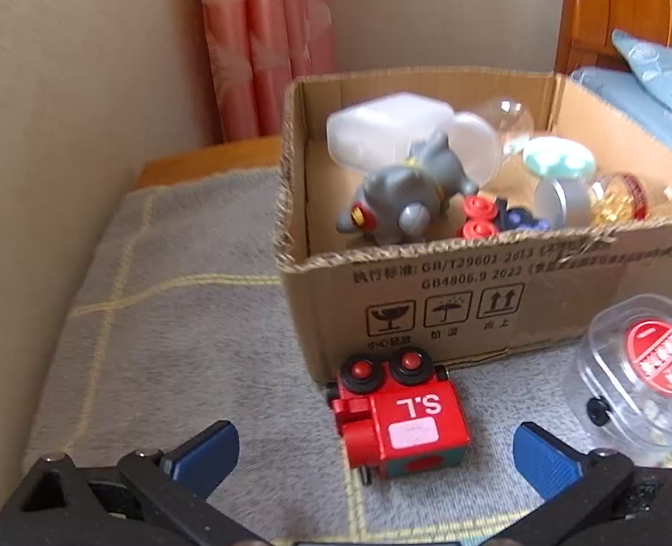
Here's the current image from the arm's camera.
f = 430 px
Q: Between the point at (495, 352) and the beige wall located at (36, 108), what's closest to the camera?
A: In the depth comparison of the point at (495, 352) and the beige wall located at (36, 108), the closer one is the point at (495, 352).
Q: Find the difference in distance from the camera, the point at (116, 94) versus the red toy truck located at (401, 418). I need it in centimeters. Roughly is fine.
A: From the camera, the point at (116, 94) is more distant than the red toy truck located at (401, 418) by 21 cm.
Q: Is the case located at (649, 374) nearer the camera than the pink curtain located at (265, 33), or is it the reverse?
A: Between the case located at (649, 374) and the pink curtain located at (265, 33), the one that comes first in depth is the case.
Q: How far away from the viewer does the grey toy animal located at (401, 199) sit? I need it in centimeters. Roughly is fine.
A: The grey toy animal located at (401, 199) has a depth from the camera of 21 cm.
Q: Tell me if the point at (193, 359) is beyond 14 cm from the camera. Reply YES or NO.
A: YES
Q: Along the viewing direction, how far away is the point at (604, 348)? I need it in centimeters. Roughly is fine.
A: The point at (604, 348) is at a depth of 16 cm.
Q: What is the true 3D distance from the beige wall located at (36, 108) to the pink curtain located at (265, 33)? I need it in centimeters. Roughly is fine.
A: Between the beige wall located at (36, 108) and the pink curtain located at (265, 33), the distance is 41 cm.
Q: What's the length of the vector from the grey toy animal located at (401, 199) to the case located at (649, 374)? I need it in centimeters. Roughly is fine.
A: The segment joining the grey toy animal located at (401, 199) and the case located at (649, 374) has a length of 14 cm.
